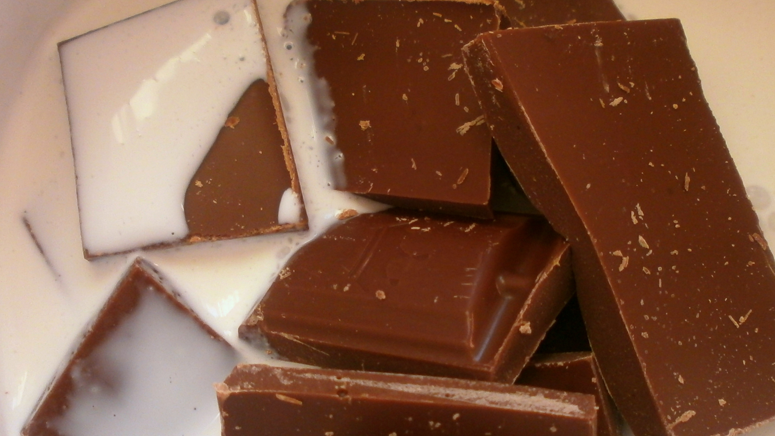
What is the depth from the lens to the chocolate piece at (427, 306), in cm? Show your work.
Edges: (275, 278), (565, 302)
True size across the view ≈ 4.6 cm
Apparent size = √((565 − 275)² + (302 − 278)²) = 291 px
Focal length ≈ 1050 px
Distance from the camera = focal length × true size ÷ apparent size = 1050 × 4.6 ÷ 291 = 16.6 cm
